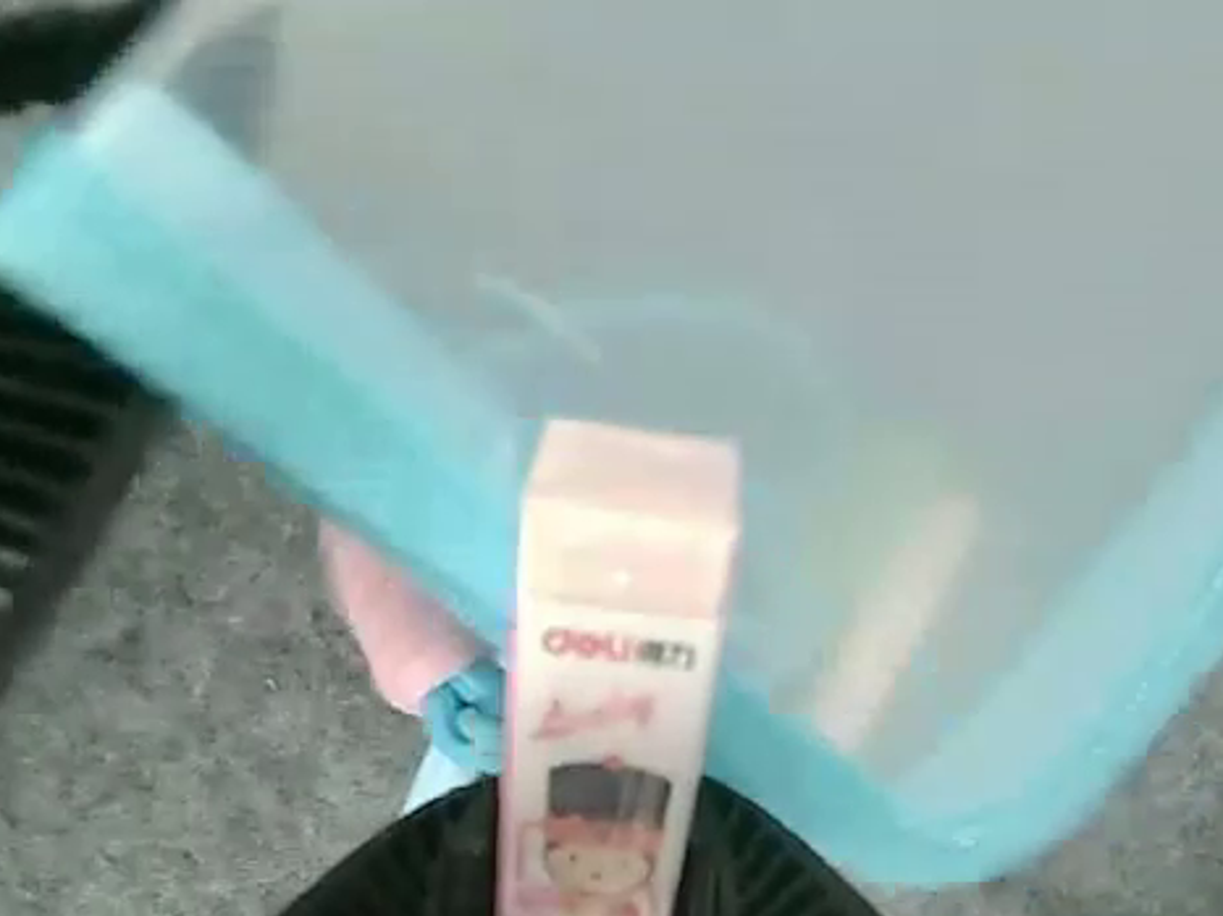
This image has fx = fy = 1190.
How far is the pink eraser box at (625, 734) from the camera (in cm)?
10.9
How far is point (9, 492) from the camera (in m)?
0.097
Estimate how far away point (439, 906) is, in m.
0.111
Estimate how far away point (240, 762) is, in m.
0.233
